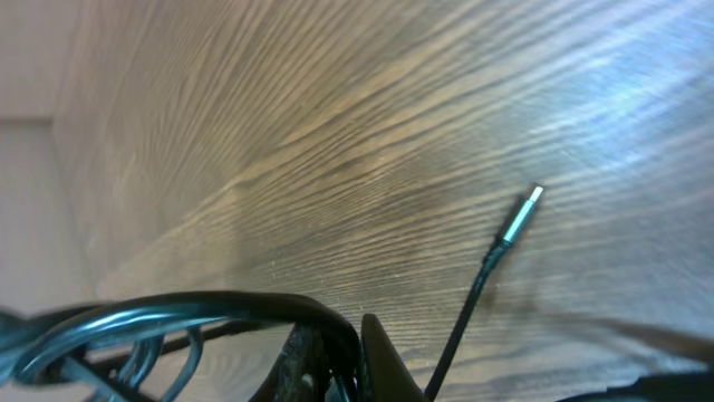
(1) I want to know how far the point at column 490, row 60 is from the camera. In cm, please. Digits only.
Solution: 16.8
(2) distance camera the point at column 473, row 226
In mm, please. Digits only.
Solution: 187
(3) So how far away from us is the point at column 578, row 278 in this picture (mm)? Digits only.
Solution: 159
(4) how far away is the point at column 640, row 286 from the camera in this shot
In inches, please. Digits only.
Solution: 5.7
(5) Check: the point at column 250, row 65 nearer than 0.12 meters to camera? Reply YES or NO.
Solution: NO
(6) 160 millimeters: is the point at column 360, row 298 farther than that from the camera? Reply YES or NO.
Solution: YES
